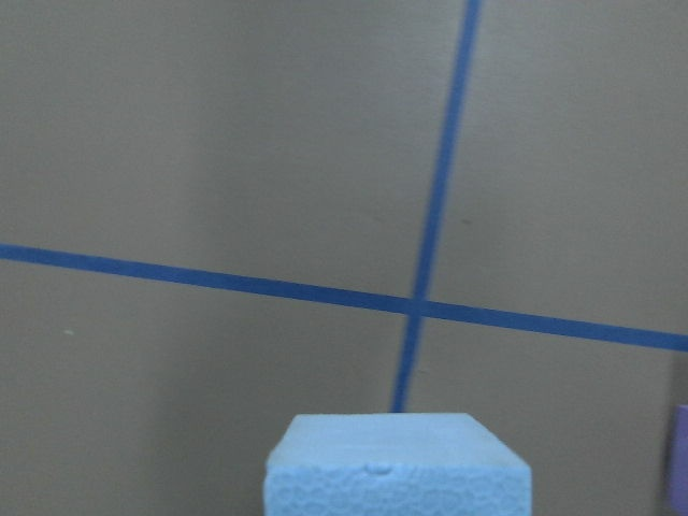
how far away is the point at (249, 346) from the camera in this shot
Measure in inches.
12.3 inches.

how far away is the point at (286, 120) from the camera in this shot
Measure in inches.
12.6 inches.

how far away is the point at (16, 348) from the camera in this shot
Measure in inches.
12.5 inches.

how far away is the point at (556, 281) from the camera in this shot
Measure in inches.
12.1 inches.

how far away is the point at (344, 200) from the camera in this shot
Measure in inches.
12.4 inches.

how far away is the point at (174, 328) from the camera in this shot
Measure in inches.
12.4 inches.

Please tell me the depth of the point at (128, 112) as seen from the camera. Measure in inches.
12.7 inches.

